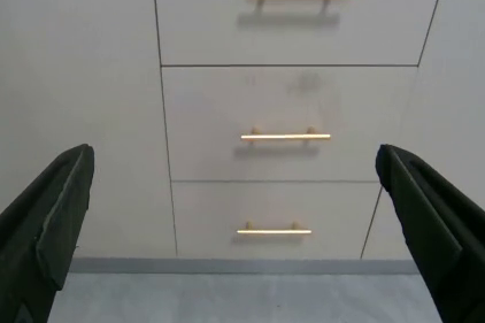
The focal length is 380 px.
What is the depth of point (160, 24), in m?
0.522
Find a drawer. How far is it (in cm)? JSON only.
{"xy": [225, 28], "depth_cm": 52.3}
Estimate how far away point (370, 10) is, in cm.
50.8
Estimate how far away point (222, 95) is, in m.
0.580
